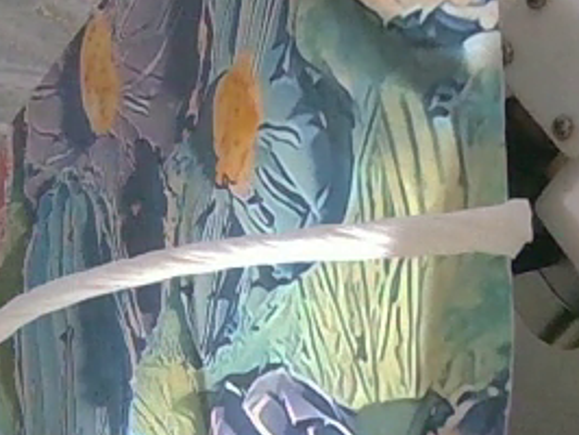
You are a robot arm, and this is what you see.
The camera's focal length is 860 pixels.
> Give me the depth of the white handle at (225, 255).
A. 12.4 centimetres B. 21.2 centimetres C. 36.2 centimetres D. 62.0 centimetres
A
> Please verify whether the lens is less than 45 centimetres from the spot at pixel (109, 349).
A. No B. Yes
B
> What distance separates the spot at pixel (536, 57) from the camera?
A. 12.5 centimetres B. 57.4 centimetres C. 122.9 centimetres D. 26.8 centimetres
A
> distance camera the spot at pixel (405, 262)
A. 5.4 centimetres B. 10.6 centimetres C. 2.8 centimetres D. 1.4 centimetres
B
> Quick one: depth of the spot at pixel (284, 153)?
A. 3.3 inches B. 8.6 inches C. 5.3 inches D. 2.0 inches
C
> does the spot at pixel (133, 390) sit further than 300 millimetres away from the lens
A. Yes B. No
B
